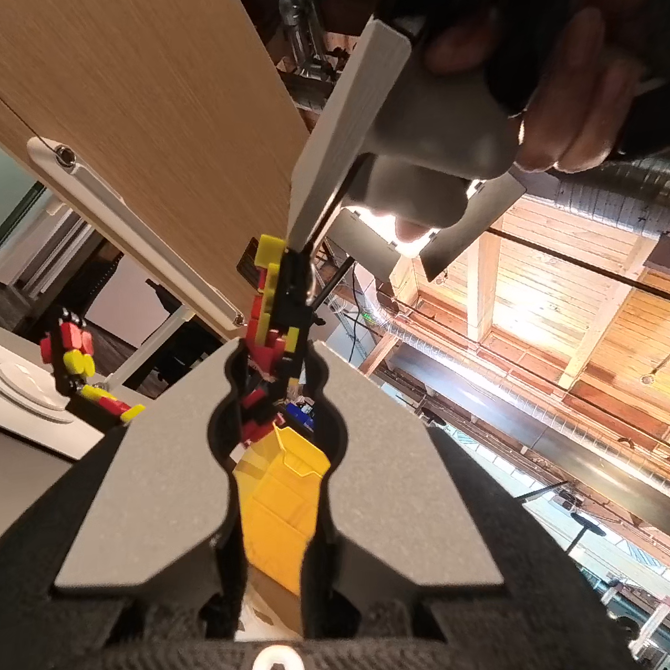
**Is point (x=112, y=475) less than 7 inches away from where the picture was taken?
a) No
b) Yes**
b

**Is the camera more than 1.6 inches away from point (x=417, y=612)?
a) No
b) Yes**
b

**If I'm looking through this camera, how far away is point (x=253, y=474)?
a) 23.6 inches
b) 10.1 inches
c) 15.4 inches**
c

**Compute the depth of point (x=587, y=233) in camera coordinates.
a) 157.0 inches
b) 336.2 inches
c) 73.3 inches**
a

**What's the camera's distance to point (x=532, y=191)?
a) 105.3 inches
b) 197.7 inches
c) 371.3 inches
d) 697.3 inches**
a

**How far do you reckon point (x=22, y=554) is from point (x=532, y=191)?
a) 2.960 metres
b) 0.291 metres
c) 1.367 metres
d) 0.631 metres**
a

